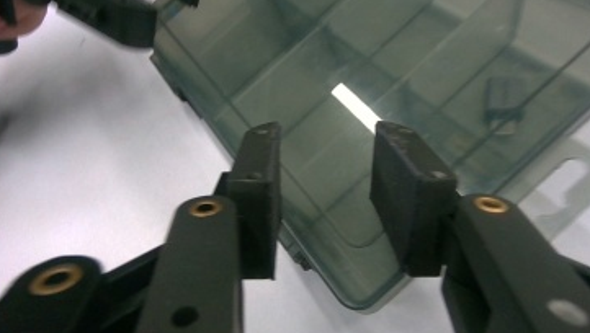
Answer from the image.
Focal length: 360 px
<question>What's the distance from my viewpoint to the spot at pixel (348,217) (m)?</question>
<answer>about 0.114 metres</answer>
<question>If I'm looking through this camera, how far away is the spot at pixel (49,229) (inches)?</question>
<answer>about 9.1 inches</answer>
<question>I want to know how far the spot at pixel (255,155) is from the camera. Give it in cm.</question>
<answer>about 8.8 centimetres</answer>
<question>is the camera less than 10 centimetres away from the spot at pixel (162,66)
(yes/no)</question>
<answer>no</answer>
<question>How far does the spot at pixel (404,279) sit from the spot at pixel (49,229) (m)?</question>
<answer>about 0.228 metres</answer>
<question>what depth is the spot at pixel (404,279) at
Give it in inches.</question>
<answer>about 4.2 inches</answer>
